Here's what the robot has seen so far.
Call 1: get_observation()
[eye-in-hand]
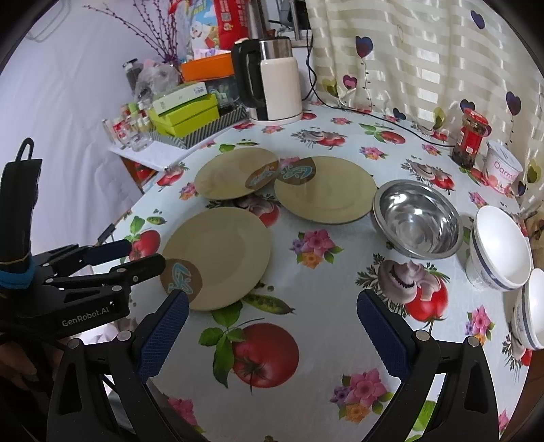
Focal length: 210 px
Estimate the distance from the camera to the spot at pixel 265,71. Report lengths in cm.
37.5 centimetres
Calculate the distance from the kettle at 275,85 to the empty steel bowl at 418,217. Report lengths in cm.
41.1 centimetres
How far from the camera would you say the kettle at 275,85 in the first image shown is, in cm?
40.3 centimetres
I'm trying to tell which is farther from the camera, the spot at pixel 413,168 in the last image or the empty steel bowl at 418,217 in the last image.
The spot at pixel 413,168 in the last image
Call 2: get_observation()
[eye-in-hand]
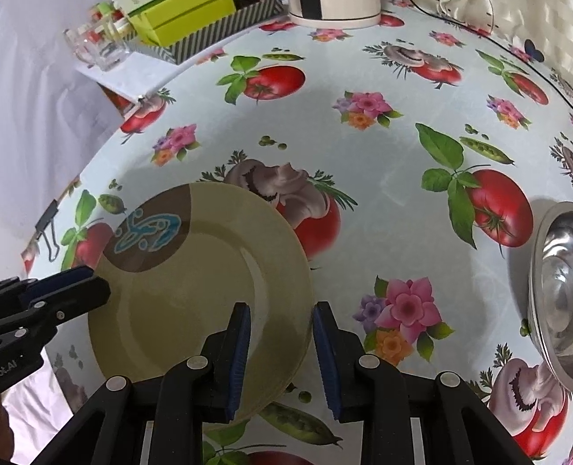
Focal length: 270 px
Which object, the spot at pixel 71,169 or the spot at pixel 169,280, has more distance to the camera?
The spot at pixel 71,169
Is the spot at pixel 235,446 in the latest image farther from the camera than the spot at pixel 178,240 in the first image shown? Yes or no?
No
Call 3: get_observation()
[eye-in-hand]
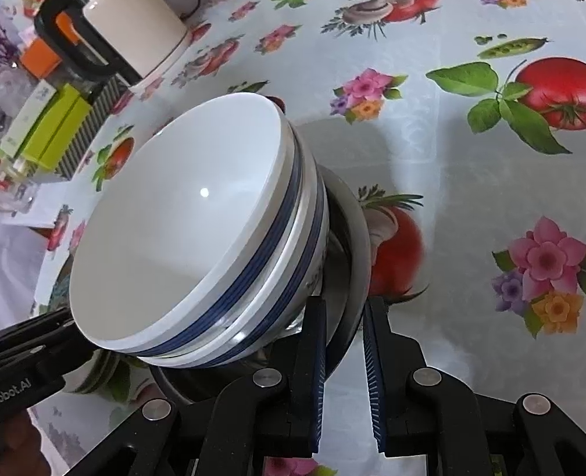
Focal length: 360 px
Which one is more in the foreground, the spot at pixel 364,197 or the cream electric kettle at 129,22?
The spot at pixel 364,197
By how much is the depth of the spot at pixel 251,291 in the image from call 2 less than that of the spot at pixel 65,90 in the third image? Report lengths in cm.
38.1 centimetres
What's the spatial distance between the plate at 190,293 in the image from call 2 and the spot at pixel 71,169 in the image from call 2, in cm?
109.0 centimetres
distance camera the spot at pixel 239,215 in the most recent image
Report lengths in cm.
16.1 centimetres
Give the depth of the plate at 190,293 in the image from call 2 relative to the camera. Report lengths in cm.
14.6 centimetres
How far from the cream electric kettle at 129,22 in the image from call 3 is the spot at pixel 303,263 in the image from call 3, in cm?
51.9 centimetres
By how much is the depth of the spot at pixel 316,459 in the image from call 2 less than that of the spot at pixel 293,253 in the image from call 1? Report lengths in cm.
12.9 centimetres
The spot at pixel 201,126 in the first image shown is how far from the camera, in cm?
47.4 centimetres
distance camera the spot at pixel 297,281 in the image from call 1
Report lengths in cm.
22.0 centimetres
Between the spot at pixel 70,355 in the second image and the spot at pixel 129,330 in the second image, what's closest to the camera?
The spot at pixel 129,330 in the second image
